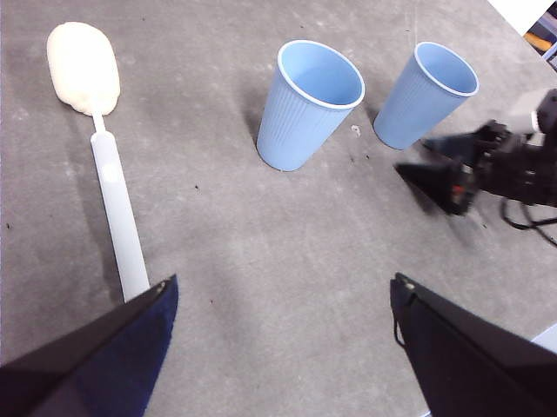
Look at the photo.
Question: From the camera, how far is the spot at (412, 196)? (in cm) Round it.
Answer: 46

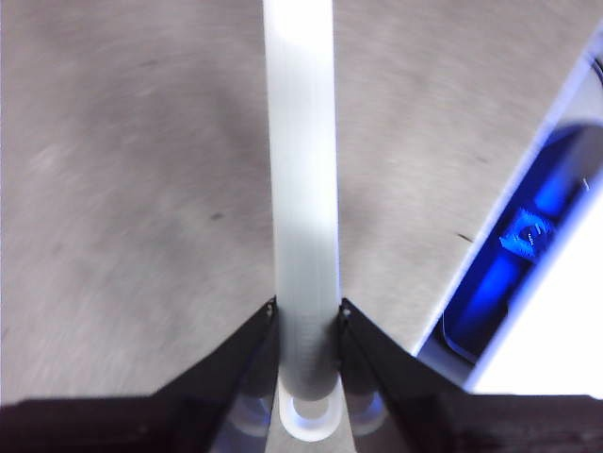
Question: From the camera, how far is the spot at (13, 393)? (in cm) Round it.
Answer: 31

